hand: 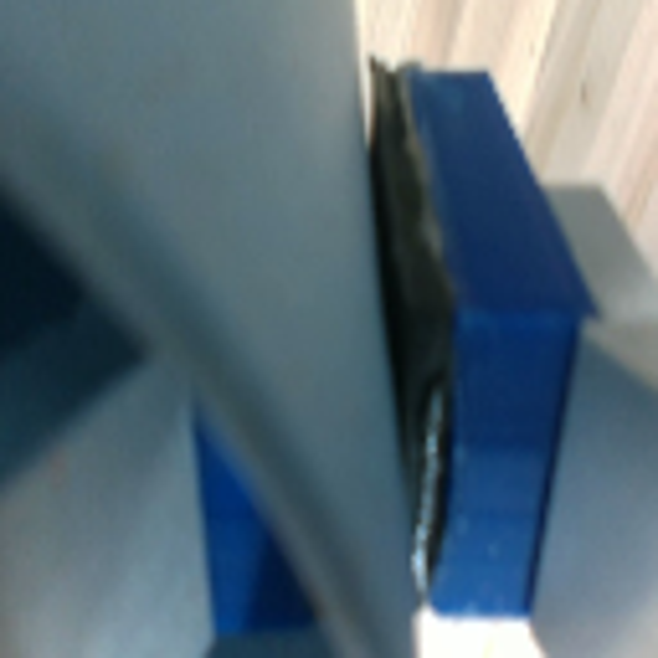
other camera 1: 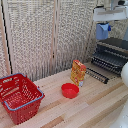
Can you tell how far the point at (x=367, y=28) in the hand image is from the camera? 42.1 centimetres.
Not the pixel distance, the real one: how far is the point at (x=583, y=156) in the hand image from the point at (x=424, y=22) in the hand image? Around 15.8 centimetres, point to point.
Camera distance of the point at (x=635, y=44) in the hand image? Approximately 46.1 centimetres.
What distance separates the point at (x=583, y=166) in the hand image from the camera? I'd estimate 49.8 centimetres.
